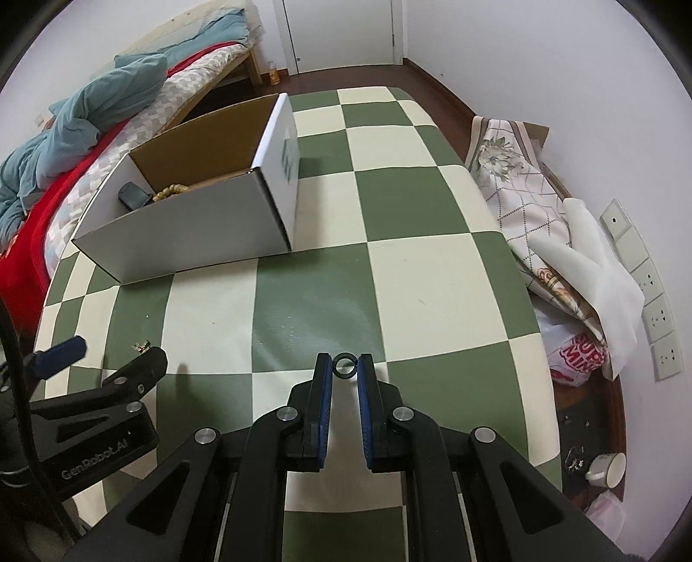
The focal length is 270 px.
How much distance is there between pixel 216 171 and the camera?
0.232 meters

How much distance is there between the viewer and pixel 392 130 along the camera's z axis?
248 millimetres

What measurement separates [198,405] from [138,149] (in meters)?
0.255

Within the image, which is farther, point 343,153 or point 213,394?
point 343,153

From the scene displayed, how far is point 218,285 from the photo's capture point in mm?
175

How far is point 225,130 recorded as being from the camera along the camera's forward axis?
194mm

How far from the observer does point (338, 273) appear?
0.557 feet

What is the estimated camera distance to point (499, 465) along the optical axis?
0.049 metres

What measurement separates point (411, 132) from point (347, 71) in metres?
2.057

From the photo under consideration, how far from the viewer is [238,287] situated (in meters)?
0.172

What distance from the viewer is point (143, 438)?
2.85 inches

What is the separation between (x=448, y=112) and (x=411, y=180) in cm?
136.5

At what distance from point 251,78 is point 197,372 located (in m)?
2.392

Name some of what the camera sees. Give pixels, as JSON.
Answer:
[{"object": "small dark ring", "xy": [345, 360]}]

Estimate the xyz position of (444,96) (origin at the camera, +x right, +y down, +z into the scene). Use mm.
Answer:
(594, -1168, 1172)

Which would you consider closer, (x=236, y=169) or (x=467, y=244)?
(x=467, y=244)

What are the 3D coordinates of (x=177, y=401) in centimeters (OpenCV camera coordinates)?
(-10.8, 7.0, 13.8)
